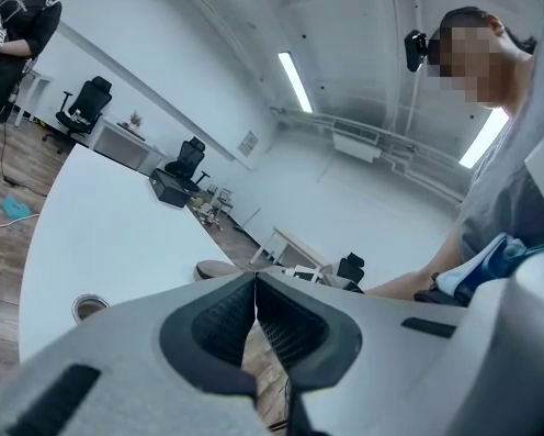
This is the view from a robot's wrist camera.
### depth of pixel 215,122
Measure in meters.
2.993 m

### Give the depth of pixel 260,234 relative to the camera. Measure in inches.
153.5 in

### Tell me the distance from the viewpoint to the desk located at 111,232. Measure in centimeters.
29.8 cm

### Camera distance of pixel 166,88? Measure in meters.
1.960 m

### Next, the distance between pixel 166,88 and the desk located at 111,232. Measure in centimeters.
311.7 cm

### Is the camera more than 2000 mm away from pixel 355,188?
yep

